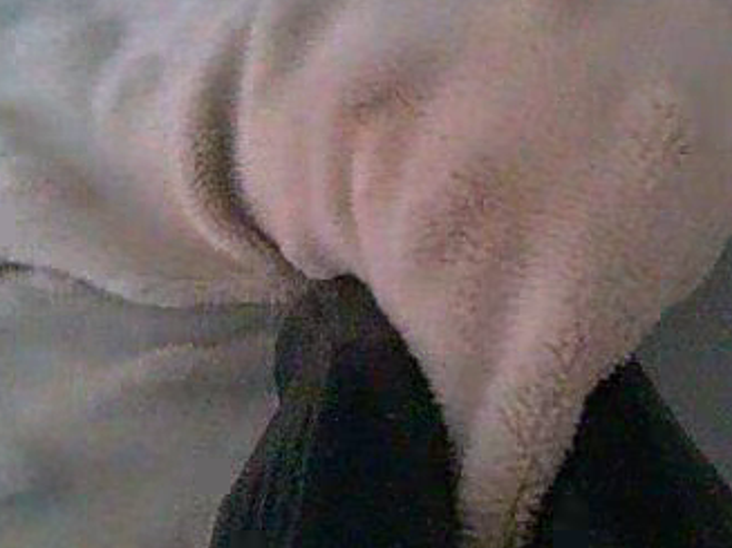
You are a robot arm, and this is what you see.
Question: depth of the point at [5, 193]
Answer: 11.2 cm.

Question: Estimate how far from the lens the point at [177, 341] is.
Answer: 11.0 cm.

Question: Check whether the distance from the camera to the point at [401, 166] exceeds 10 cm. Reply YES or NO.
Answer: NO.

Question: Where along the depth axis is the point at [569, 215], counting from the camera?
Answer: 6.7 cm.

